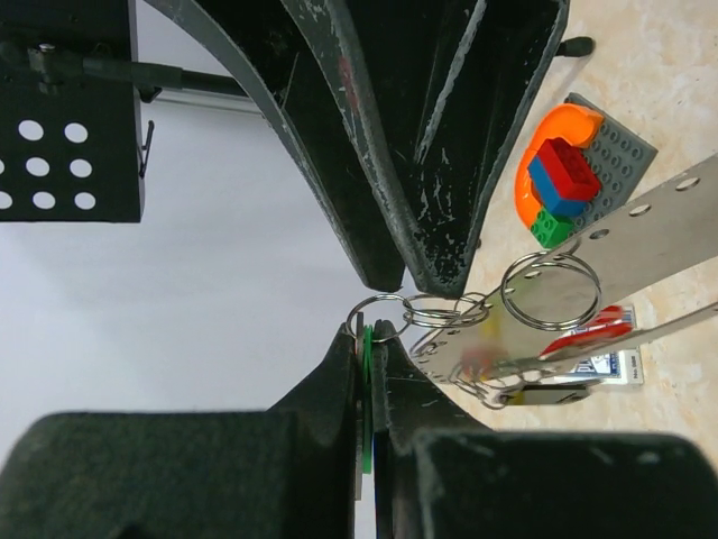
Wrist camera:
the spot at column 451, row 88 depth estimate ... 11.5 cm
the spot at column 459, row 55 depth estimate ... 11.2 cm
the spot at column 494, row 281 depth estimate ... 61.8 cm
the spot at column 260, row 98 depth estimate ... 13.7 cm
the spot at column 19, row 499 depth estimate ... 3.1 cm
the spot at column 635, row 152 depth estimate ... 40.1 cm
